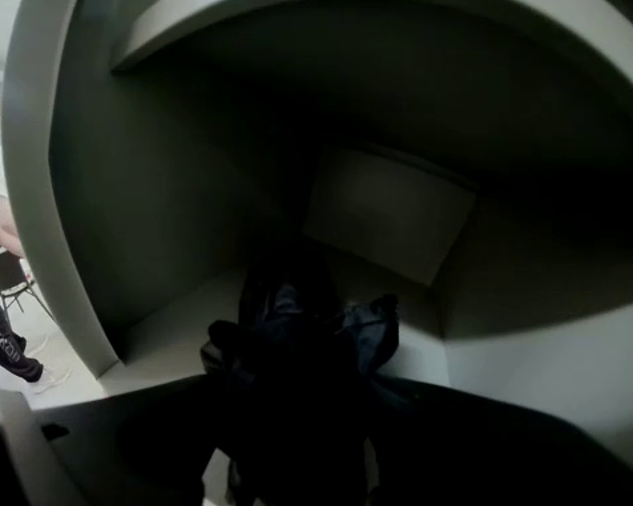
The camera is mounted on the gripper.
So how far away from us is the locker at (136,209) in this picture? roughly 0.108 meters
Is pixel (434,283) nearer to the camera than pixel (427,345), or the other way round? pixel (427,345)
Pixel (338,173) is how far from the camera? roughly 0.372 meters
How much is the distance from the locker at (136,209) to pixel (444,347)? roughly 0.350 meters
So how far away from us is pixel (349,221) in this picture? roughly 0.392 meters
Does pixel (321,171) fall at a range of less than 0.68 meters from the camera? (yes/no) yes
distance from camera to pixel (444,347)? roughly 0.223 meters
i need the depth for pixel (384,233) roughly 0.374 meters
